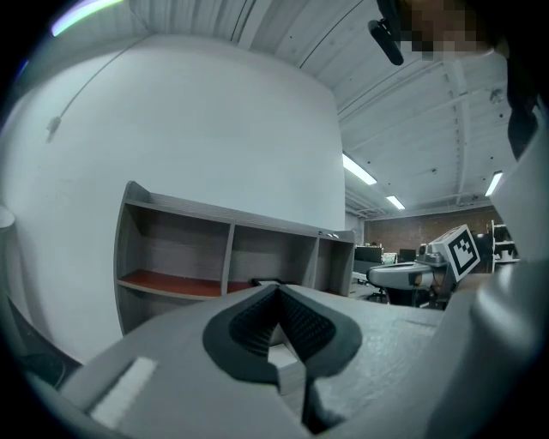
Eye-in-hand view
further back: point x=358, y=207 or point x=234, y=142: point x=358, y=207
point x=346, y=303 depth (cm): 6.0
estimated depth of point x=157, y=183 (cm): 35.4
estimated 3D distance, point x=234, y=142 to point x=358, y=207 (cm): 438.0
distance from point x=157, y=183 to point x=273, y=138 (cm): 55.8
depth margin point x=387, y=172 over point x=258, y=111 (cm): 207.3
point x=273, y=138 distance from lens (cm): 59.9
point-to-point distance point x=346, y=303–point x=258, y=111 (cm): 85.0
